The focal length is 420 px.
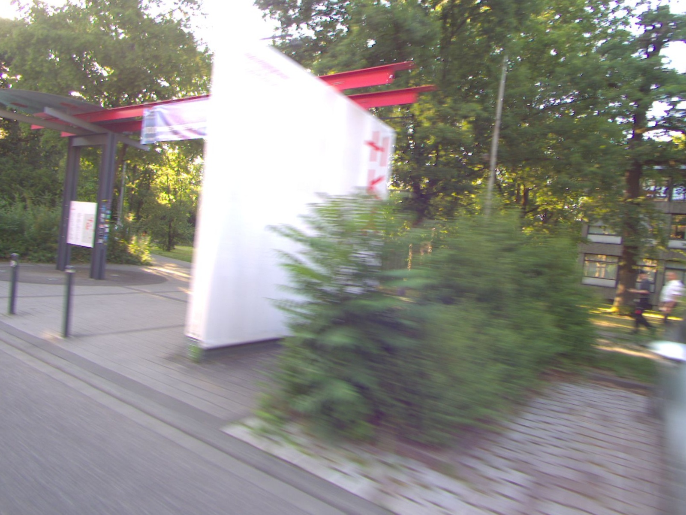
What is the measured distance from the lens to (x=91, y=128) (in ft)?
39.3

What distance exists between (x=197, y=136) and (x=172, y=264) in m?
13.3

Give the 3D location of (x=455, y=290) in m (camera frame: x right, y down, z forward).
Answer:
(1.53, 0.44, 5.63)

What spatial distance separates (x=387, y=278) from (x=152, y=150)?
52.2 feet

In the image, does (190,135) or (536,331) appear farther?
(190,135)

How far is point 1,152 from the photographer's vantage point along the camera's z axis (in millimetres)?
23977

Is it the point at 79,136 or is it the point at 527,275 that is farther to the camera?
the point at 79,136

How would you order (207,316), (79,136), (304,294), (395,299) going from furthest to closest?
(79,136) → (207,316) → (304,294) → (395,299)

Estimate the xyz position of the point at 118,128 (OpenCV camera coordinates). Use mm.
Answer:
(-6336, -3499, 12564)

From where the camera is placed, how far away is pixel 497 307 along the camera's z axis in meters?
5.65

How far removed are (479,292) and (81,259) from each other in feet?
51.8

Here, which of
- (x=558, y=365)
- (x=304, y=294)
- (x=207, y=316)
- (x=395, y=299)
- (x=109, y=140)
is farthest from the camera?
(x=109, y=140)

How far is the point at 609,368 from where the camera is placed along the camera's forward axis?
6278 millimetres

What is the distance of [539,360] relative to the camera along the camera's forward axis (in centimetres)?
533

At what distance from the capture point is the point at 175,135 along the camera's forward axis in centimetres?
943

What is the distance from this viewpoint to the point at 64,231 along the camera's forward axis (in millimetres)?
13152

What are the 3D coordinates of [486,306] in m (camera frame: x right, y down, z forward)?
(1.89, 0.62, 5.43)

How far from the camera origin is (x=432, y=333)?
12.2 ft

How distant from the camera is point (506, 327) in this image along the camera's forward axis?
16.8 feet

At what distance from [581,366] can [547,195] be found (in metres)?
20.9

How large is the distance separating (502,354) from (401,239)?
1.96 meters

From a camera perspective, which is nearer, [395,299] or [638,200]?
[395,299]

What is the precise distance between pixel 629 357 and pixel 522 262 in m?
2.77
